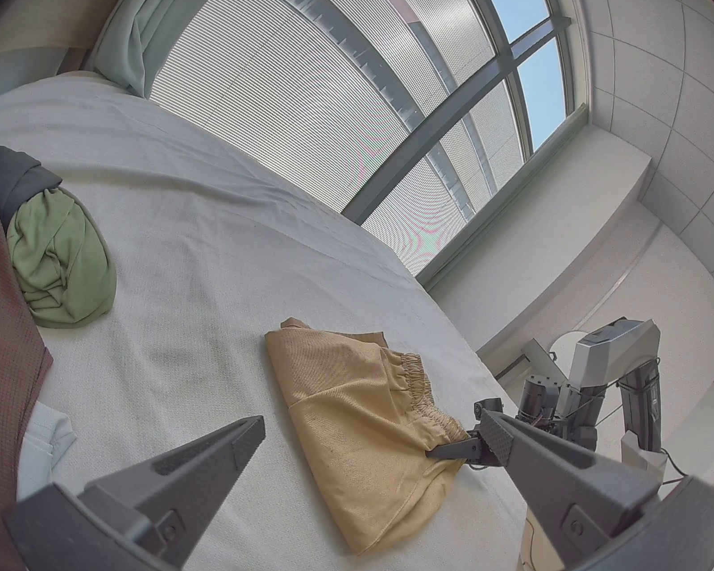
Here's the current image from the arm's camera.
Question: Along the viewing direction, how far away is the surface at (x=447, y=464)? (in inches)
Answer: Around 9.2 in.

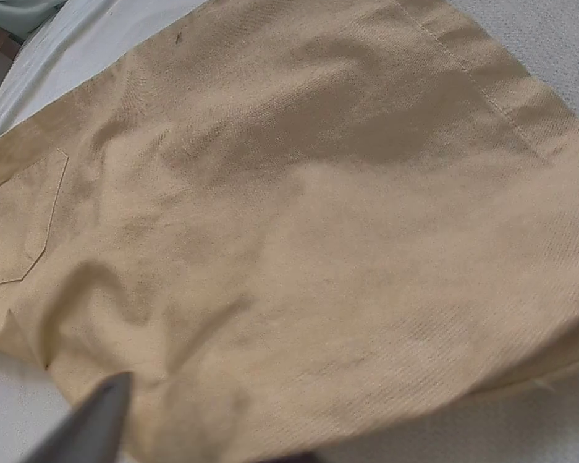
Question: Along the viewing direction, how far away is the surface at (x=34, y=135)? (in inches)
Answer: Around 8.8 in.

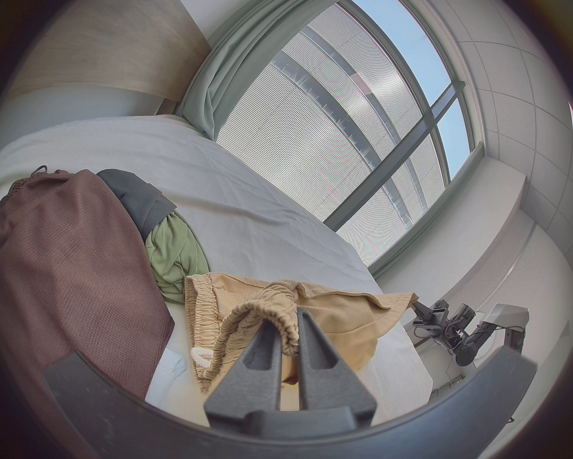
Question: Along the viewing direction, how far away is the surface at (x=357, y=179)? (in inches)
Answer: Around 53.6 in.

